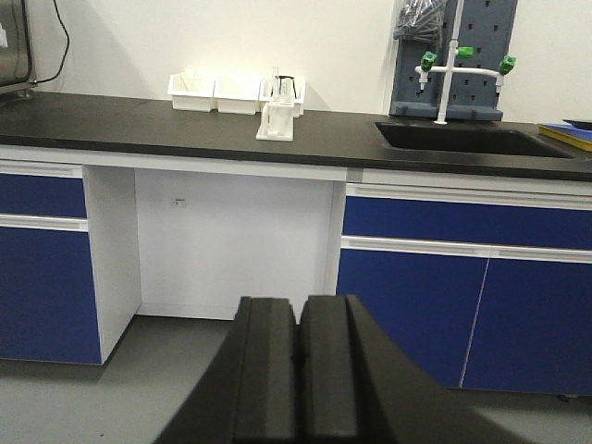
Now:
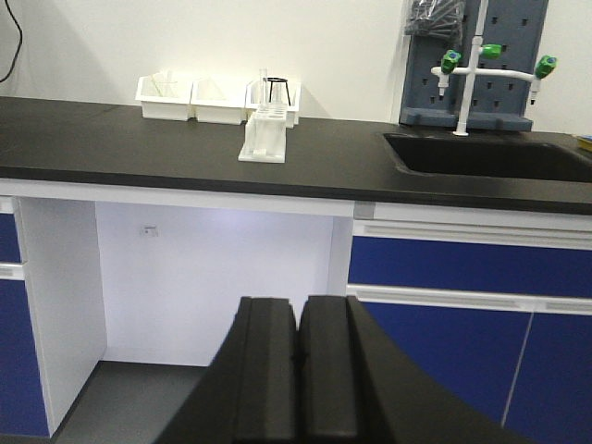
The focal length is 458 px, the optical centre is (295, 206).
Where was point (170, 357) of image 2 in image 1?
[194, 312]
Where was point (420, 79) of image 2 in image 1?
[407, 76]
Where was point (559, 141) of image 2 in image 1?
[523, 129]
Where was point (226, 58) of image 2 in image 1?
[241, 59]
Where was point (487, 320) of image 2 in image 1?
[453, 264]
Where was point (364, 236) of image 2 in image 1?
[355, 196]
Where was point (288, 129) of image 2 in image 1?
[294, 118]
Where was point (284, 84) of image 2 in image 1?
[291, 81]
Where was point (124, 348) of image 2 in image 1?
[155, 304]
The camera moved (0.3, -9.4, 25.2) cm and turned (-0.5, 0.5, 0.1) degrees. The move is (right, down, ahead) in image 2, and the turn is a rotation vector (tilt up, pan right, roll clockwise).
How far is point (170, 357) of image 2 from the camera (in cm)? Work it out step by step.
Match in image 1: (194, 312)
Lens distortion: small
Without the rotation = (194, 312) rotated by (0.5, -0.5, -0.1) degrees = (190, 308)
Shift in y = 308 - 357 = -49 px
Pixels from centre = 308 - 206 = 102 px
Depth = (focal length * move down - pixels from centre * move ahead) / shift = (458 * (-9.4) - 102 * 25.2) / (-49) = (-4305.2 - 2570.4) / (-49) = -6875.6 / (-49) = 140.3 cm
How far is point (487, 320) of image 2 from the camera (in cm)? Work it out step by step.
Match in image 1: (453, 264)
Lens distortion: small
Without the rotation = (453, 264) rotated by (0.5, -0.5, -0.1) degrees = (448, 260)
Shift in y = 260 - 320 = -60 px
Pixels from centre = 260 - 206 = 54 px
Depth = (focal length * move down - pixels from centre * move ahead) / shift = (458 * (-9.4) - 54 * 25.2) / (-60) = (-4305.2 - 1360.8) / (-60) = -5666 / (-60) = 94.4 cm
